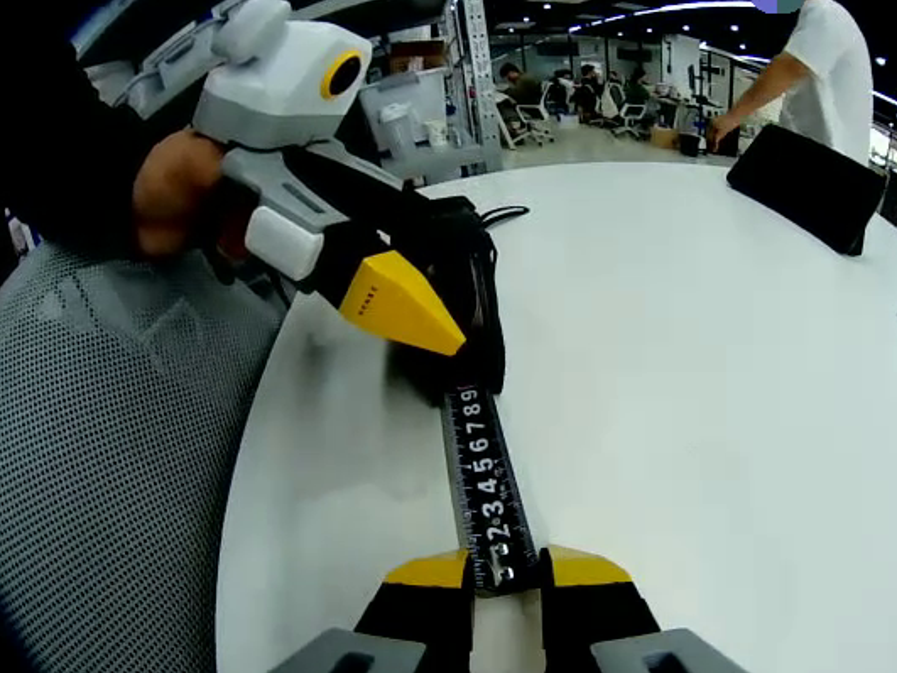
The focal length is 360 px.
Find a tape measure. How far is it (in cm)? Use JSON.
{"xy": [495, 533], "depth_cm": 11.7}
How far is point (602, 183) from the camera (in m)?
0.399
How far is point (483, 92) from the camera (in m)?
0.721
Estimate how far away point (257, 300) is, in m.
0.252
